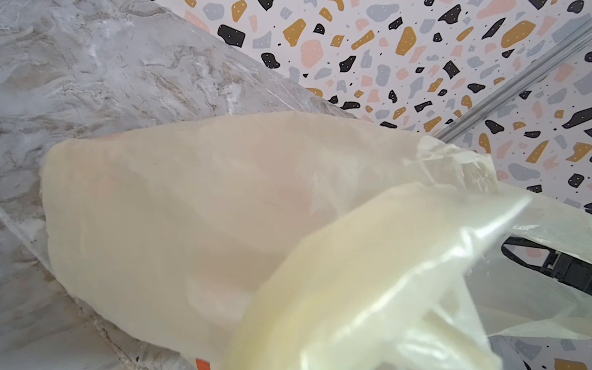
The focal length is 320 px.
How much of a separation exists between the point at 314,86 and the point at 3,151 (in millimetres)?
621

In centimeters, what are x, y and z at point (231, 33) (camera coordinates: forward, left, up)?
(61.7, 13.1, 28.0)

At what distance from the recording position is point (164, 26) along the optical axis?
49.0 cm

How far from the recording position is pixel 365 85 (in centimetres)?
79.4

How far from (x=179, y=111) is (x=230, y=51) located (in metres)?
0.226

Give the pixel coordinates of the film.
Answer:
(246, 223)

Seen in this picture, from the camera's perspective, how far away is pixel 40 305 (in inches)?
8.61

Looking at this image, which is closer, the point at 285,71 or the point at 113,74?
the point at 113,74

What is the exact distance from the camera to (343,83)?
77.6 centimetres

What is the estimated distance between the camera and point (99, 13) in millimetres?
406

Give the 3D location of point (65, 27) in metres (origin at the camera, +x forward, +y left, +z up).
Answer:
(0.355, 0.282, 0.180)

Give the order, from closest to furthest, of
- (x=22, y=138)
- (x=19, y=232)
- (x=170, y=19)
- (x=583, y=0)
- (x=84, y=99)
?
(x=19, y=232) → (x=22, y=138) → (x=84, y=99) → (x=170, y=19) → (x=583, y=0)

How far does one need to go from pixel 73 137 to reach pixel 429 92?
80.2 cm

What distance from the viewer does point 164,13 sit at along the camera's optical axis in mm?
507

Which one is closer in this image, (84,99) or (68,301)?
(68,301)

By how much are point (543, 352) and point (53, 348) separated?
888 millimetres

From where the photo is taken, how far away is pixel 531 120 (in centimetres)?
85.9

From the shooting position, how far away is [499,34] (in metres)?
0.765
